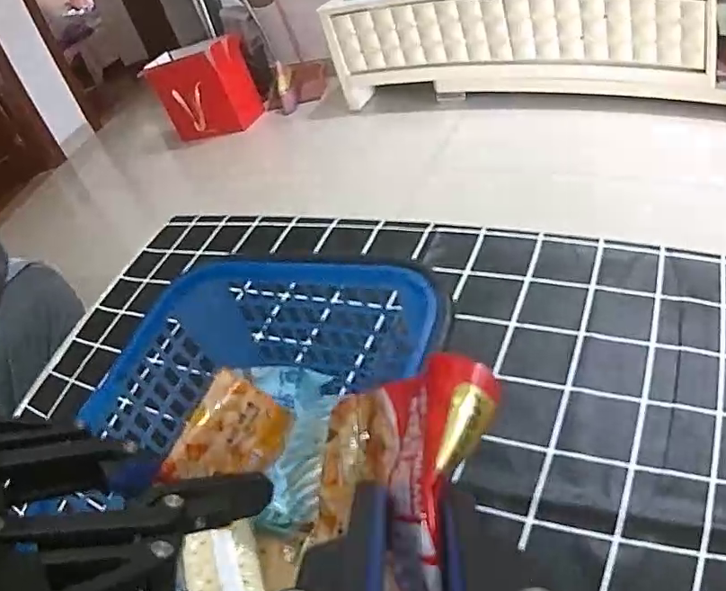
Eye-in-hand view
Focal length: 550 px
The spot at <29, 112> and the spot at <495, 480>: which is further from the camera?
spot at <29, 112>

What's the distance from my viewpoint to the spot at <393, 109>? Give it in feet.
5.6

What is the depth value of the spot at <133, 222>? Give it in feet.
5.8

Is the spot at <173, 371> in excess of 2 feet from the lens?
no

